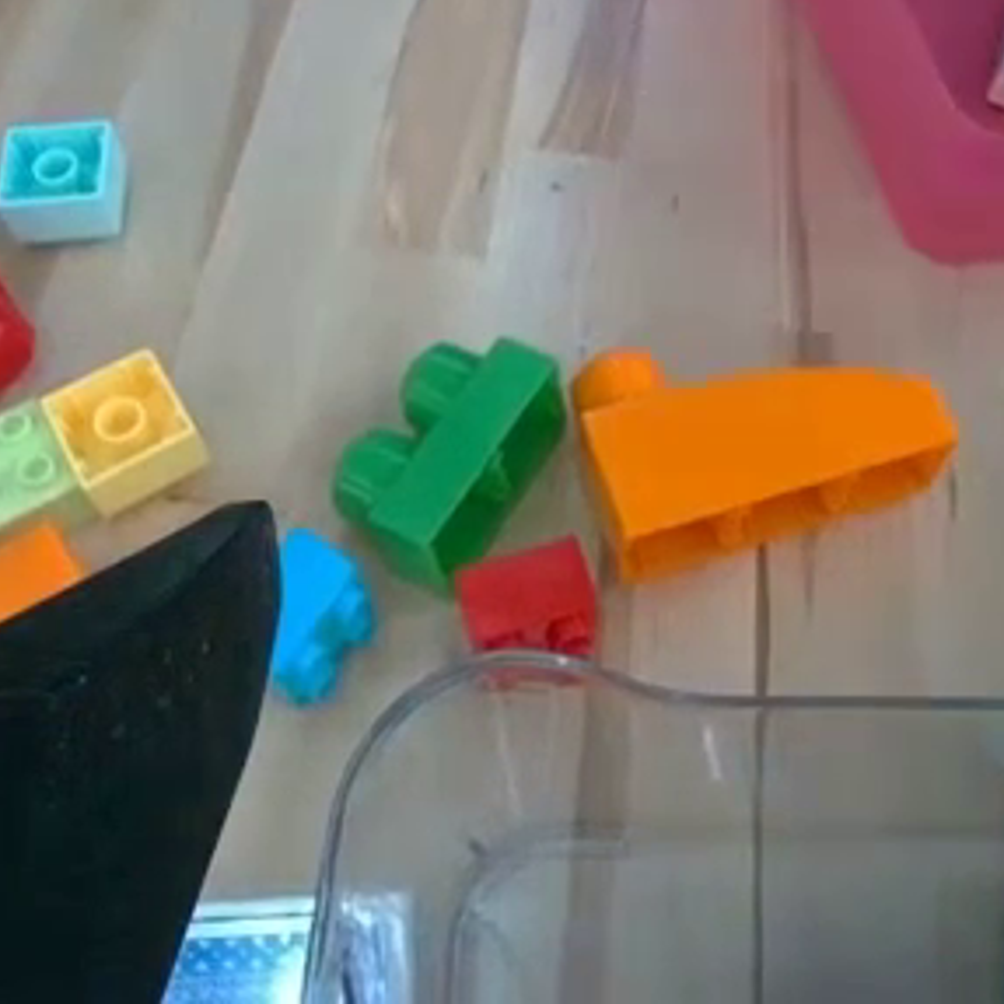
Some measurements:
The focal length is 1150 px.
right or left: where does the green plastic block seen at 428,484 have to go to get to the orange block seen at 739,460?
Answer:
right
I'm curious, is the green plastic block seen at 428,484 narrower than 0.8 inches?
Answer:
Nope.
